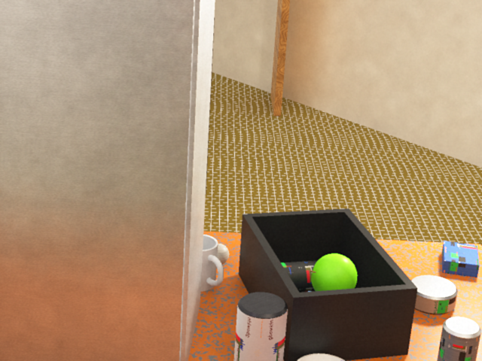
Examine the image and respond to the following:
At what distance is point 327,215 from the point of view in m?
1.670

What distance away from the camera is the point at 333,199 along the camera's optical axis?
12.143 ft

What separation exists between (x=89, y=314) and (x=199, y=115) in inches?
12.77

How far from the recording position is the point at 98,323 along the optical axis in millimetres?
1323

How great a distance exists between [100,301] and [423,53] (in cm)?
318.6

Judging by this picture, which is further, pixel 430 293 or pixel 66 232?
pixel 430 293

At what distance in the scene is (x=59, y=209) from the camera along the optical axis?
1.260 metres

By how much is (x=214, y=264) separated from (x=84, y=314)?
34.8cm

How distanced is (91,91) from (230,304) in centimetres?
53.5

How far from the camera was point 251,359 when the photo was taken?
137.0 cm

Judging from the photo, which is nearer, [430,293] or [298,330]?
[298,330]

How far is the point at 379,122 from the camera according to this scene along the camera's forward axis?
4510 mm

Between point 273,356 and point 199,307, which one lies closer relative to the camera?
point 273,356

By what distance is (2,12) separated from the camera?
1163 millimetres

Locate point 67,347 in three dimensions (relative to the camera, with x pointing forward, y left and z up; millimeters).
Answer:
(1342, 250, -242)

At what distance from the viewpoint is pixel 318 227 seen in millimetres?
1675

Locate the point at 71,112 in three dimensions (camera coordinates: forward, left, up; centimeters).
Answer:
(120.7, 21.9, 8.8)

